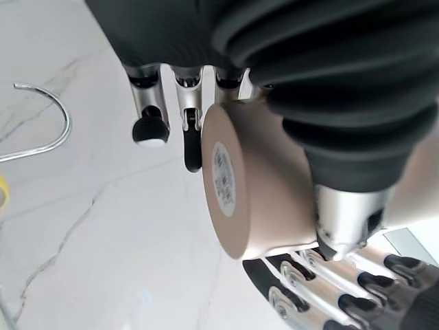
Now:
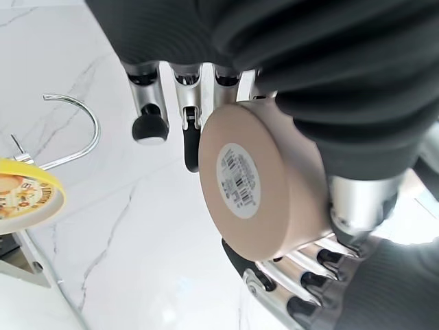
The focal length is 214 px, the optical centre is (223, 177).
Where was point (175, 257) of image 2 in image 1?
[133, 270]
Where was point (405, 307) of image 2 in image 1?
out of view
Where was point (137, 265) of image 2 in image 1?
[89, 276]
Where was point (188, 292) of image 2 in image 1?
[141, 310]
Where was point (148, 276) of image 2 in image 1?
[99, 289]
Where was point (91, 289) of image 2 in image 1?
[31, 299]
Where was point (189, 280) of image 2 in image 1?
[145, 296]
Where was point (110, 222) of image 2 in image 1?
[65, 225]
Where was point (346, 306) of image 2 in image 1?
out of view
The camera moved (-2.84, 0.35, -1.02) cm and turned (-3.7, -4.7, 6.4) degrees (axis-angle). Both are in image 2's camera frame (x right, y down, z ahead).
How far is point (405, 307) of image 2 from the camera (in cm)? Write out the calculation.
In image 1: out of view, so can't triangulate
Estimated depth ≈ 10.3 cm
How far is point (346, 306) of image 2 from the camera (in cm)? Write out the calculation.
In image 1: out of view, so can't triangulate
Estimated depth ≈ 12.1 cm
